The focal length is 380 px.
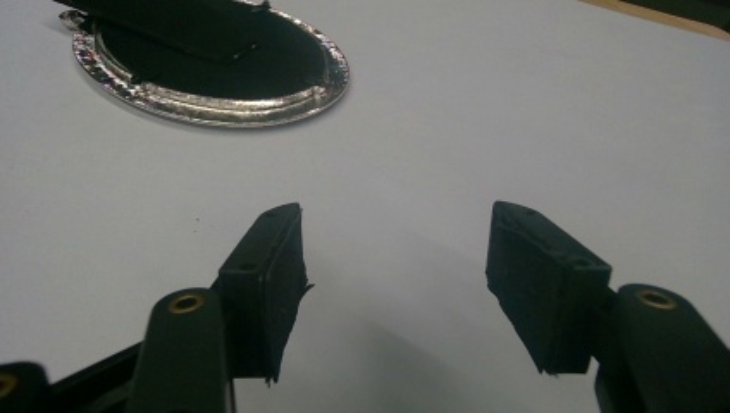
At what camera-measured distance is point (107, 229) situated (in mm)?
146

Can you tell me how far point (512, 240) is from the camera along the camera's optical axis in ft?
0.271

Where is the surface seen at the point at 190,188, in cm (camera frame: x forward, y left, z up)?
(16.3, 7.6, 0.8)

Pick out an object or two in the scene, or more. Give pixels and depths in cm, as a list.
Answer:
- dish (216, 73): 20.3 cm

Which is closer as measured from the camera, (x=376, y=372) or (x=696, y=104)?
(x=376, y=372)

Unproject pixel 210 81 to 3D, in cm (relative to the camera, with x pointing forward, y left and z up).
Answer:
(19.8, 8.1, 6.6)

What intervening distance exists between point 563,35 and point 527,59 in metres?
0.064

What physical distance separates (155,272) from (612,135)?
9.78 inches

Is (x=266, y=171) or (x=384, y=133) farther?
(x=384, y=133)

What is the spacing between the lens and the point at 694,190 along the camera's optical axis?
0.650 ft

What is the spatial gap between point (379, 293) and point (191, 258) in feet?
0.238

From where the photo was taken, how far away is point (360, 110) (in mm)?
209

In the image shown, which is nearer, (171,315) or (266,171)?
(171,315)

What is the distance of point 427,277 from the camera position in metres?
0.147

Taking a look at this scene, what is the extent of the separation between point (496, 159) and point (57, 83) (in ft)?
0.780

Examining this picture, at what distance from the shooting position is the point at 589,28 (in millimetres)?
315

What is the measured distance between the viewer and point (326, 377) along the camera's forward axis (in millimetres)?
120

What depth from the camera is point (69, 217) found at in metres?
0.148
